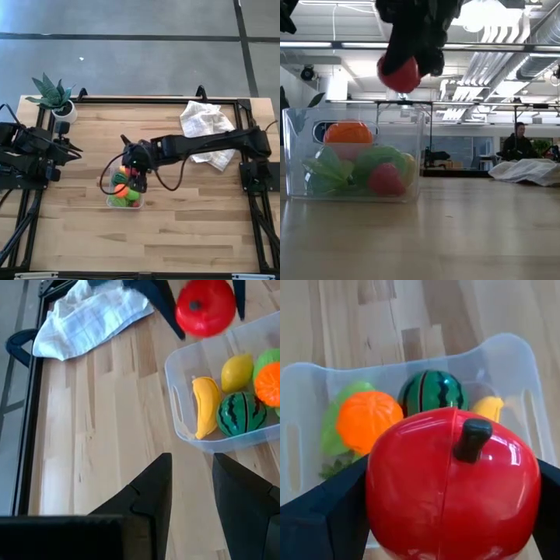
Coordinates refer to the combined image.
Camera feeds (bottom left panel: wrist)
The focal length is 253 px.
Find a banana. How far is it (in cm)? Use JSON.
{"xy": [205, 404], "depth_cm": 34.0}
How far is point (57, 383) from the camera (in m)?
0.538
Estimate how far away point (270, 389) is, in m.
0.290
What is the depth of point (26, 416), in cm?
50.3
